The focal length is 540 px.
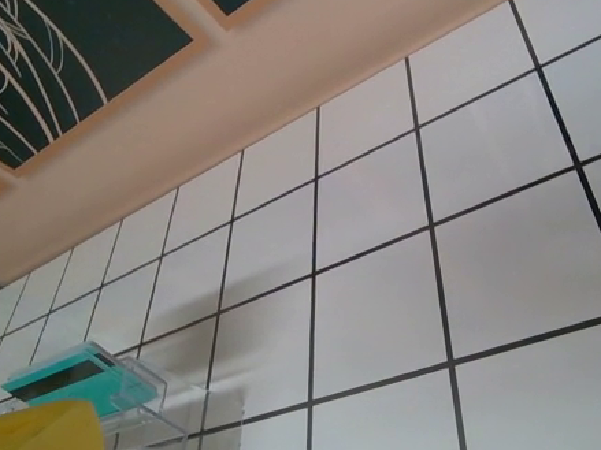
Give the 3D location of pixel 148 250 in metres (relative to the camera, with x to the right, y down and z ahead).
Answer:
(-0.161, 0.028, 0.598)

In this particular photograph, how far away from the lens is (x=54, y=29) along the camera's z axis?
1.722ft

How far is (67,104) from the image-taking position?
1.945ft

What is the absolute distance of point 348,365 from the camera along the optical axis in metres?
0.343

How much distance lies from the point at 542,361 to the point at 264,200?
0.991ft

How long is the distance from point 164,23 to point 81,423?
48.0cm

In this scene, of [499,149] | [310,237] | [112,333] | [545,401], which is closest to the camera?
[545,401]

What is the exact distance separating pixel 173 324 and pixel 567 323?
340mm

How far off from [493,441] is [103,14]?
47.5cm

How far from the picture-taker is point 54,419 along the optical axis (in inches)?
3.39

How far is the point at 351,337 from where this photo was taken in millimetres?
355

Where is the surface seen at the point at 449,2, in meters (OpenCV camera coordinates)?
(0.131, -0.196, 0.464)

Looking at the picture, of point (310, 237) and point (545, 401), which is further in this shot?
point (310, 237)

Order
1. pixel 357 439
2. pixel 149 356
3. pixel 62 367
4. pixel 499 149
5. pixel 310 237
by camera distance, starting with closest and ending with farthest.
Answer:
pixel 357 439 < pixel 62 367 < pixel 499 149 < pixel 310 237 < pixel 149 356

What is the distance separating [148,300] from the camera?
54.2 cm

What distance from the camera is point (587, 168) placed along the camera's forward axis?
305 millimetres

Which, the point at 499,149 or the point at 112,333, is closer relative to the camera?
the point at 499,149

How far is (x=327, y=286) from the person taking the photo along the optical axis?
1.289 feet

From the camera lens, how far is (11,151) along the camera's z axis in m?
0.653

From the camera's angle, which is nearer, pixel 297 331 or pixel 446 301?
pixel 446 301

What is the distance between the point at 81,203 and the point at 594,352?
62.2 cm

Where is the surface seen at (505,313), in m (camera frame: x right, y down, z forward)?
(0.115, 0.050, 0.292)

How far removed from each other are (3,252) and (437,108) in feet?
2.153
